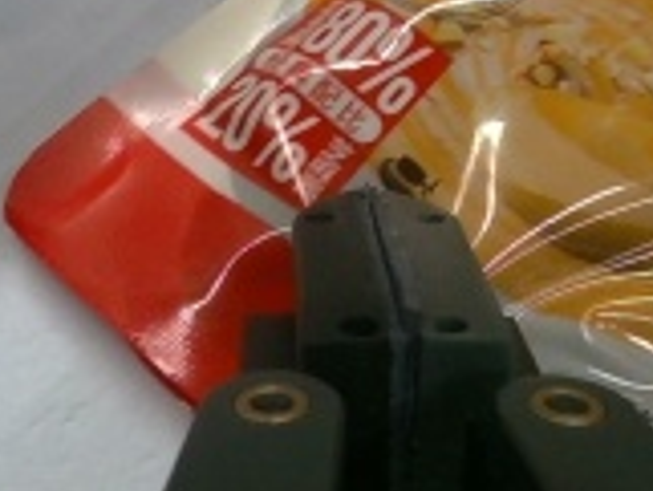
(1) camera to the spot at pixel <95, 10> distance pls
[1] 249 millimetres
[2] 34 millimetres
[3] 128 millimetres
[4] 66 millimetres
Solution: [3] 128 millimetres
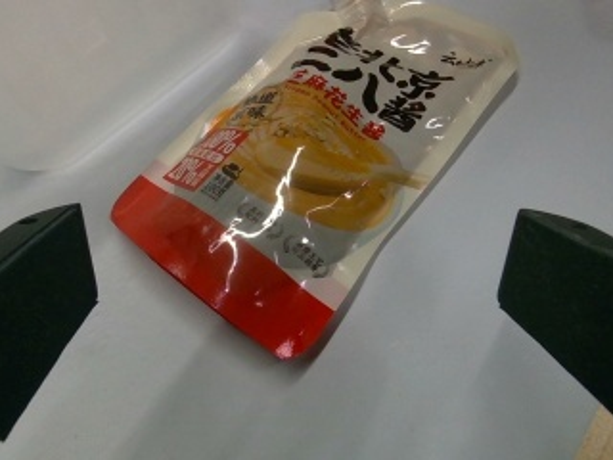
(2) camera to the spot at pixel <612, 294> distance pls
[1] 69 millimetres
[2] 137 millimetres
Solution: [1] 69 millimetres
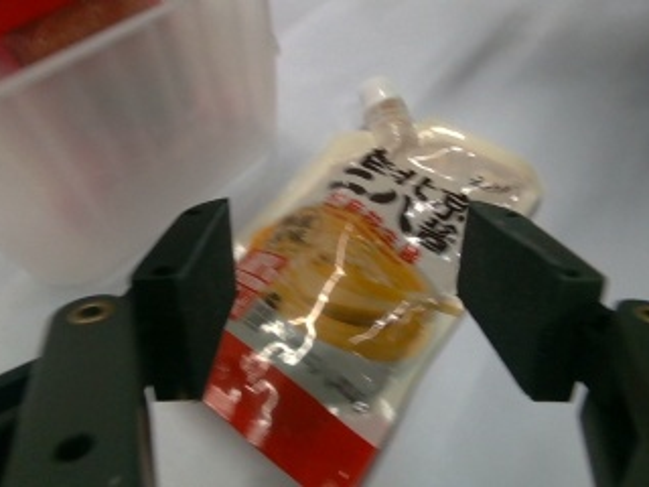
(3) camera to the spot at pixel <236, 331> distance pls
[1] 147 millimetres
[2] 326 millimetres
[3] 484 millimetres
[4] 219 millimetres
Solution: [1] 147 millimetres
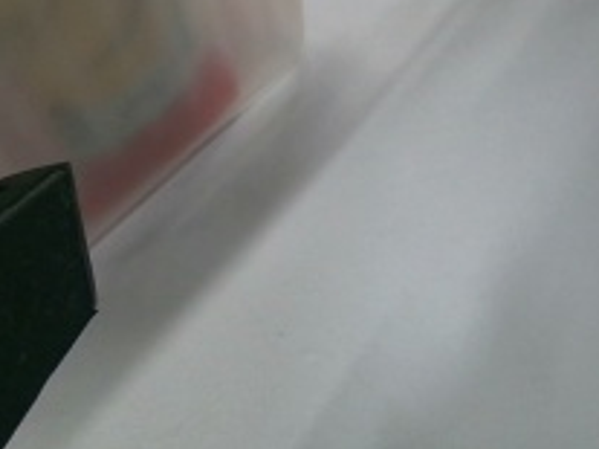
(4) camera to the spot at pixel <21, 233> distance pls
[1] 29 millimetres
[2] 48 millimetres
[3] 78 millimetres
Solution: [3] 78 millimetres
